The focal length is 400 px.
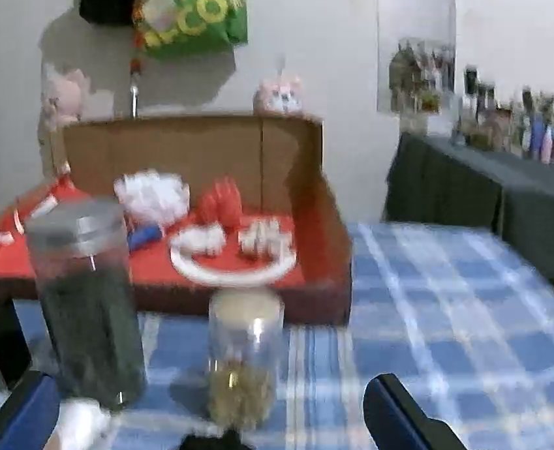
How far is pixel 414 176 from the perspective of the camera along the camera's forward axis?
1221 mm

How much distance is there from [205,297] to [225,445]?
0.140 m

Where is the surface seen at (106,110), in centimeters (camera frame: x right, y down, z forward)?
(-59.2, -42.3, 130.7)

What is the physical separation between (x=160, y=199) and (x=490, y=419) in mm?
410

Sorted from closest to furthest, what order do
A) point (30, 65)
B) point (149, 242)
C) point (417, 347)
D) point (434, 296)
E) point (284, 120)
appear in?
point (417, 347)
point (434, 296)
point (149, 242)
point (284, 120)
point (30, 65)

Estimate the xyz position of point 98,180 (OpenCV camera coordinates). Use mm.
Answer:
(-253, -68, 534)

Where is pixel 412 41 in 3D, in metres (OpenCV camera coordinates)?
(0.491, -0.639, 1.249)

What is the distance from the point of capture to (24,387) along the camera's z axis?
0.083 meters

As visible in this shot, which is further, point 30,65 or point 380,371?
point 30,65

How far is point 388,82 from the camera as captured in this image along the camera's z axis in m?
1.302

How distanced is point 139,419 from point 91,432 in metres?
0.035

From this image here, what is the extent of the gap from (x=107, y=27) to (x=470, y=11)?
1.290 m

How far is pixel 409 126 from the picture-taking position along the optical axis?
134.7 centimetres

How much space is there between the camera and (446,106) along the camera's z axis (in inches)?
50.45

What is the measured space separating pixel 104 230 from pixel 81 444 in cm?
12.1

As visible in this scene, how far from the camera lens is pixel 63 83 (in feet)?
3.944

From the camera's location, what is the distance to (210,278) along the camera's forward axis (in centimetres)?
38.6

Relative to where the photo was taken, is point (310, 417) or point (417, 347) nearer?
point (310, 417)

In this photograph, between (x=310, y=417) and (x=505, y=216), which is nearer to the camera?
(x=310, y=417)

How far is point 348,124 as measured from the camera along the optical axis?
1.354m

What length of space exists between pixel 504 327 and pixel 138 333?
31.7 centimetres

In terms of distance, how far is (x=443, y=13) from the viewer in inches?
47.61

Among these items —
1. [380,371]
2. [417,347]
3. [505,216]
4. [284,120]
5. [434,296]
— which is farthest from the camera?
[505,216]
